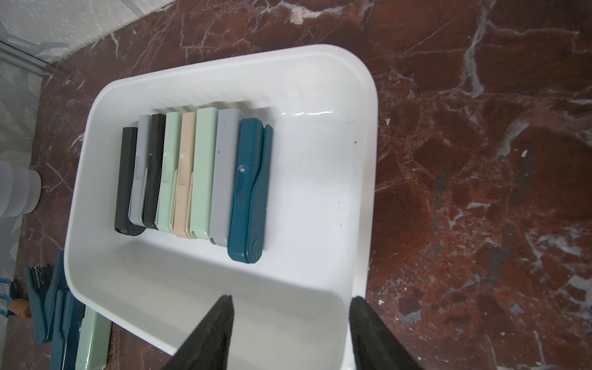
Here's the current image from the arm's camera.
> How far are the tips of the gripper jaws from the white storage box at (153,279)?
About 10.7 in.
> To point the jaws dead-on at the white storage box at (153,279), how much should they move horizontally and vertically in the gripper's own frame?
Left by 7.3 in / down by 5.7 in.
